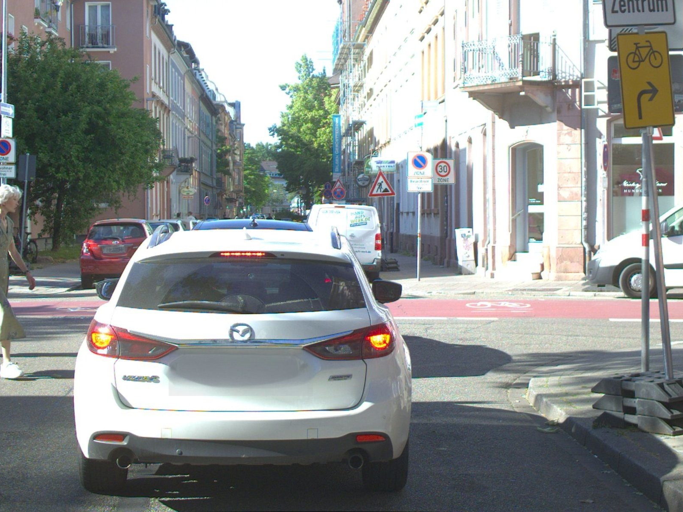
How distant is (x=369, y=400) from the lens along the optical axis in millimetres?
7339

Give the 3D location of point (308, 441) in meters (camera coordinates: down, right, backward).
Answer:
(0.90, -0.16, -7.17)

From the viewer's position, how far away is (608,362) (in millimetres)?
14855

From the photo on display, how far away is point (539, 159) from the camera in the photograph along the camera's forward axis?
32.8m

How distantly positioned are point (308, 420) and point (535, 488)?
6.25ft

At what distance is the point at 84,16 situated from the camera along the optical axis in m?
70.0

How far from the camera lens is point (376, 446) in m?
7.26

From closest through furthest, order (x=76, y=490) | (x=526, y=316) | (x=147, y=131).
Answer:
(x=76, y=490), (x=526, y=316), (x=147, y=131)

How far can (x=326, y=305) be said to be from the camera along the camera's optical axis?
735 centimetres

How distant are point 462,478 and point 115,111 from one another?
3725 centimetres

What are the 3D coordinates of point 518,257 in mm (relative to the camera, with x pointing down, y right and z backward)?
(41, 3948, -32765)

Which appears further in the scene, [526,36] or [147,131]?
[147,131]

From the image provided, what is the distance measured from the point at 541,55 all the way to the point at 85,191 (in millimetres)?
25067

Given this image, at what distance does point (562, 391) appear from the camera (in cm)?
1222

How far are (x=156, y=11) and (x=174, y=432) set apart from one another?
65.1 meters

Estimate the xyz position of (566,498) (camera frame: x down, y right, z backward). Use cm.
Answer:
(137, 128, -834)

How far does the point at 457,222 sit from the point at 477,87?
281 inches

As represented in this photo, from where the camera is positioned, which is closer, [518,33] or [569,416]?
[569,416]

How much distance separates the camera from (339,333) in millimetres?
7291

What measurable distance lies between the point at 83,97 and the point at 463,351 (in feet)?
104

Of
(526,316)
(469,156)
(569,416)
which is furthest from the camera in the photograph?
(469,156)

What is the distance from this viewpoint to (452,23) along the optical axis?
1769 inches

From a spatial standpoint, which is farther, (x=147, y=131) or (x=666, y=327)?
(x=147, y=131)
